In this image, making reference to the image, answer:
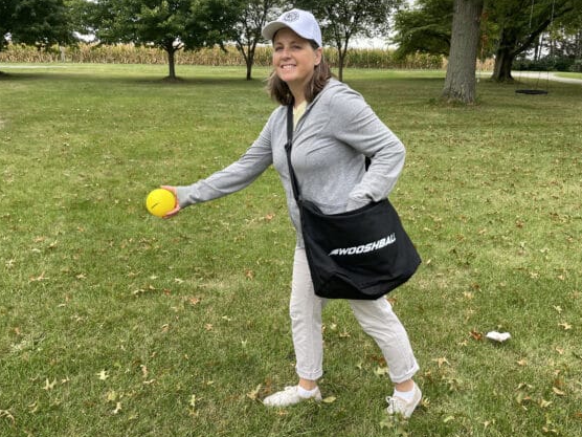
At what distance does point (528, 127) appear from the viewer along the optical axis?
14059mm

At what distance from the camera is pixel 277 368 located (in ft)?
12.1

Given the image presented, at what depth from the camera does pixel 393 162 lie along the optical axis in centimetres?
237

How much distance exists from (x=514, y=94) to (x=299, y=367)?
951 inches

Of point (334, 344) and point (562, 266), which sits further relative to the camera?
point (562, 266)

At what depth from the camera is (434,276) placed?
5.25 meters

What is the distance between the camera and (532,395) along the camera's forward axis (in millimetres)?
3401

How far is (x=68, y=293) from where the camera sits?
4727mm

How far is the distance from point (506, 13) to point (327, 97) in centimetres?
3174

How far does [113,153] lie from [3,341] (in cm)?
700

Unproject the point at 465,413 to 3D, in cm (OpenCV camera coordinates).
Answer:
(110, 123, 322)

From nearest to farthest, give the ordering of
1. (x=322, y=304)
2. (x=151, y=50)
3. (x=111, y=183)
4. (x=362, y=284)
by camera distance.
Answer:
(x=362, y=284), (x=322, y=304), (x=111, y=183), (x=151, y=50)

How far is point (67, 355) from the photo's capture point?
3.77 metres

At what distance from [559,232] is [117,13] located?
26414mm

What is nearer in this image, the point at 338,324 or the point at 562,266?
the point at 338,324

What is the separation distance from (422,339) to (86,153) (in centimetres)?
846

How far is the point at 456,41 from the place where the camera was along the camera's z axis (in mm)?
16943

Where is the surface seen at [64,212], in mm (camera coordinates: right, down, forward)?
(-3106, -86, 6983)

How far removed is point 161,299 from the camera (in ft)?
15.4

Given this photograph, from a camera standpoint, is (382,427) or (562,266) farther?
(562,266)

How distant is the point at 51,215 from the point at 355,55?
5542 centimetres

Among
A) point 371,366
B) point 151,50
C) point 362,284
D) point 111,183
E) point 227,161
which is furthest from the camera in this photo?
point 151,50

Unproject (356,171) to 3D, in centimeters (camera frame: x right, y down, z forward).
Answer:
(33, -24, 255)
